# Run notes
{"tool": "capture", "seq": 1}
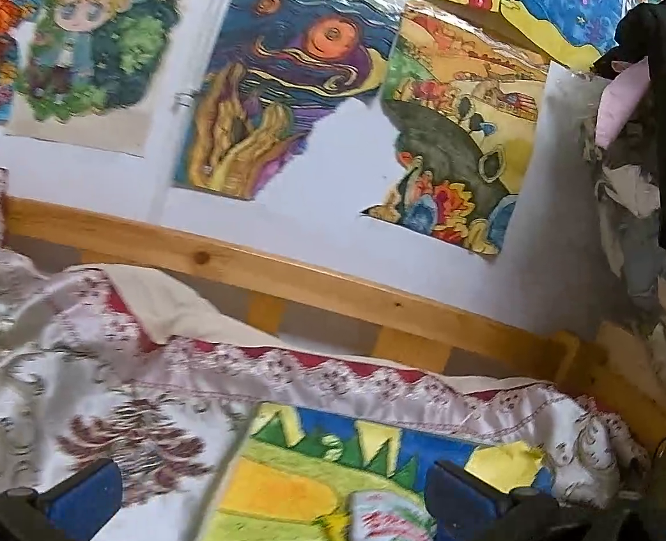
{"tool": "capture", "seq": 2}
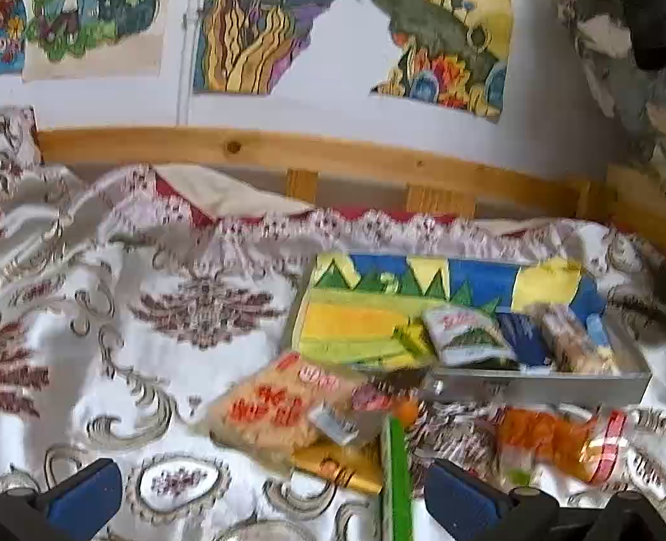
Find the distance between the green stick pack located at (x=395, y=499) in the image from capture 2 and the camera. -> Around 25.9 centimeters.
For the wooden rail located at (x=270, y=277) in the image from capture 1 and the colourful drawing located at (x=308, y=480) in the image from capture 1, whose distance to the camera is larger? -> The wooden rail.
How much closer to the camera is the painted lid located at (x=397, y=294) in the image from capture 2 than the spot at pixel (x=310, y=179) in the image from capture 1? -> 13.0 centimeters.
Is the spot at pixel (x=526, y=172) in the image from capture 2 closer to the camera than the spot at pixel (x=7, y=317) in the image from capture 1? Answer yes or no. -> No.
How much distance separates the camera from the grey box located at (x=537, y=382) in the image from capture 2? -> Around 37.5 centimeters.
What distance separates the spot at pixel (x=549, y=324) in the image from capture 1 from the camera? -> Around 78.0 centimeters.
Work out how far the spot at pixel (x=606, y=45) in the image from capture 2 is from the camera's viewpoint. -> Around 58.7 centimeters.
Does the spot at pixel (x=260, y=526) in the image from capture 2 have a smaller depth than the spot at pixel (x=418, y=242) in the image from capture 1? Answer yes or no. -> Yes.
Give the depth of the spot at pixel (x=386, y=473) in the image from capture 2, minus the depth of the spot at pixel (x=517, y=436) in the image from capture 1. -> -30.1 centimeters.
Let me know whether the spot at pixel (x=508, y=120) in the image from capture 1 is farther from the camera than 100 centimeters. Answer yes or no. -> No.
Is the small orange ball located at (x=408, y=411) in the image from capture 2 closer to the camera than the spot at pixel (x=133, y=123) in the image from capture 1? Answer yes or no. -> Yes.
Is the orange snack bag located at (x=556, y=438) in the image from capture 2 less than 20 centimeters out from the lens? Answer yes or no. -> No.
